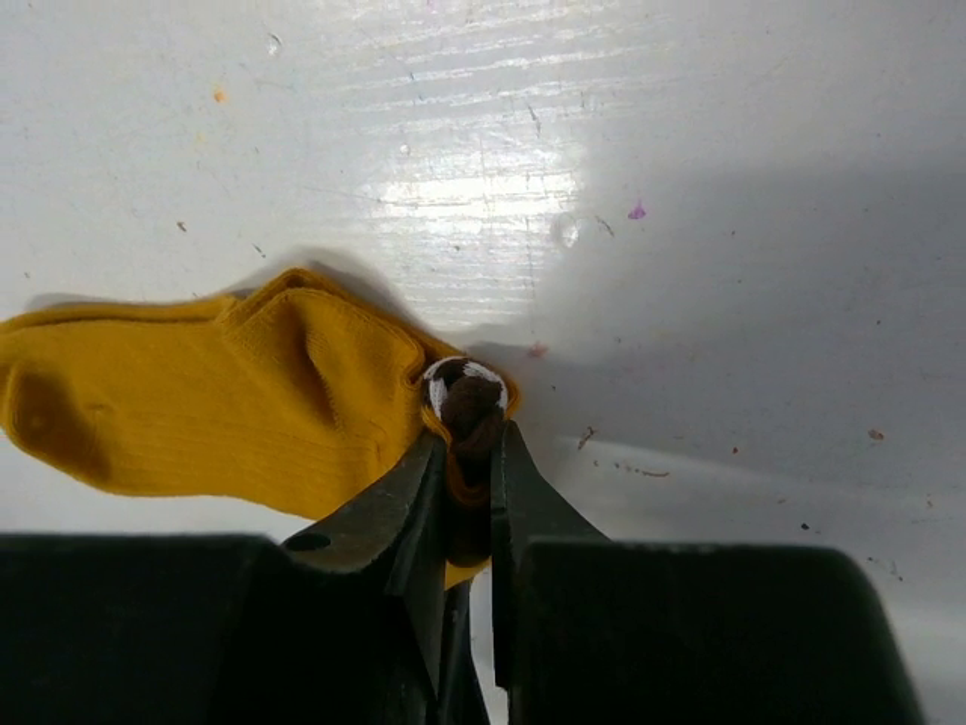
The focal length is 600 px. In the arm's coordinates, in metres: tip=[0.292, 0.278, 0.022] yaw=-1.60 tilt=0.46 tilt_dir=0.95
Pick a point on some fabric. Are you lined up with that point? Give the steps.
Fabric: at (276, 399)
Spot straight below the gripper: (490, 408)
Gap right in the image ≈ -0.065 m
Gap up in the image ≈ -0.011 m
Image right, in the arm's axes = (cos(yaw), sin(yaw)) = (cos(-1.60), sin(-1.60)) = (-0.029, -1.000)
Image up, in the arm's axes = (-sin(yaw), cos(yaw)) = (1.000, -0.029)
Move = gap right × image right + gap up × image up = -0.065 × (-0.029, -1.000) + (-0.011) × (1.000, -0.029) = (-0.009, 0.065) m
Target = tip + move = (0.292, 0.278) + (-0.009, 0.065) = (0.283, 0.343) m
Length of the move = √((-0.009)² + 0.065²) = 0.066 m
Lined up (within 0.02 m)? 0.066 ≥ 0.02, so no
